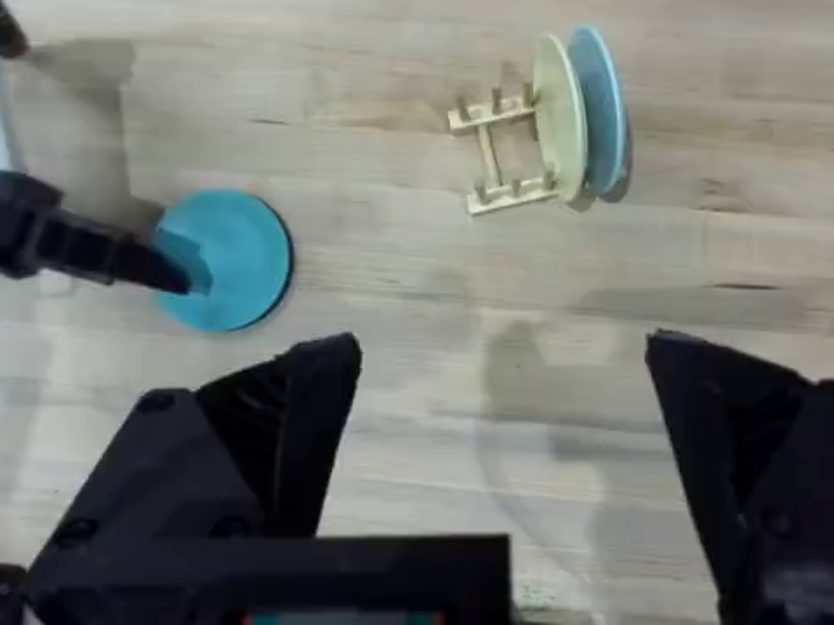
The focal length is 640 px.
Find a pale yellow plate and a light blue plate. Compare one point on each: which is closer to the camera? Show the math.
Pale yellow plate: pixel (558, 101), depth ≈ 43.7 cm
Light blue plate: pixel (219, 235), depth ≈ 51.4 cm
Depths: 43.7 < 51.4
Closer to the camera: pale yellow plate
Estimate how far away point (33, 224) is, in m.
0.405
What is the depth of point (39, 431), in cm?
51.9
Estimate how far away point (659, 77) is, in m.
0.509
